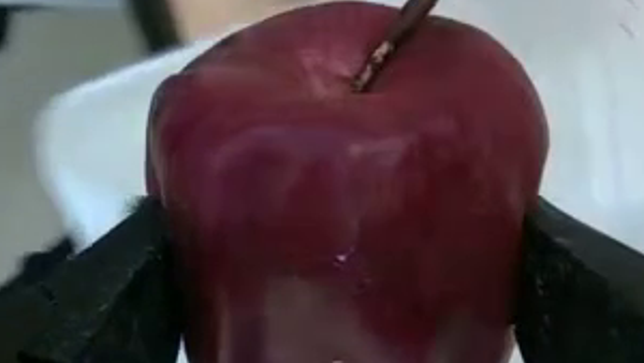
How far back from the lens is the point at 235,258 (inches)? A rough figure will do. 3
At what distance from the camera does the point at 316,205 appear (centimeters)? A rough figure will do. 8
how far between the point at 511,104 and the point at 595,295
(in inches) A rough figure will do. 1
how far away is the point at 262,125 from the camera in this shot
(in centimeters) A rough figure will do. 8
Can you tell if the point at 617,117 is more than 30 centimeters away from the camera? no
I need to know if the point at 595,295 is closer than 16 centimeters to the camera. yes
